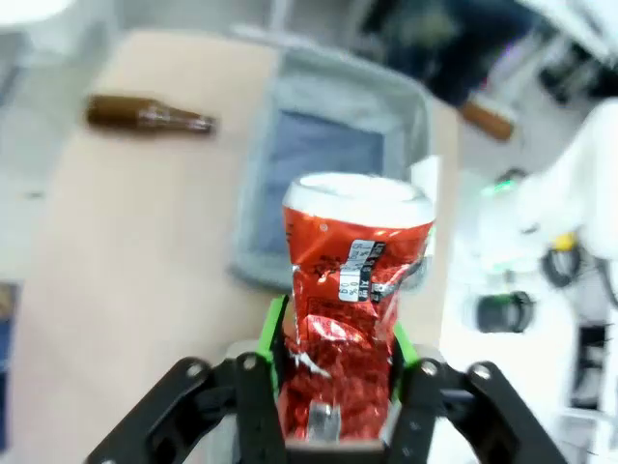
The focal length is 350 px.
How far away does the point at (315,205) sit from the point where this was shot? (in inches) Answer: 4.3 inches
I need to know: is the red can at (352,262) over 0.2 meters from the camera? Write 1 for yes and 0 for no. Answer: 0
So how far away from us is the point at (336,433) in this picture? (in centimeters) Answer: 12.0 centimeters
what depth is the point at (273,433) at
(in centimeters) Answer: 7.8 centimeters
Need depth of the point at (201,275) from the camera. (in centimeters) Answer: 42.8 centimeters
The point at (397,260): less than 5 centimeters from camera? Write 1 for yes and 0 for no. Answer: 0
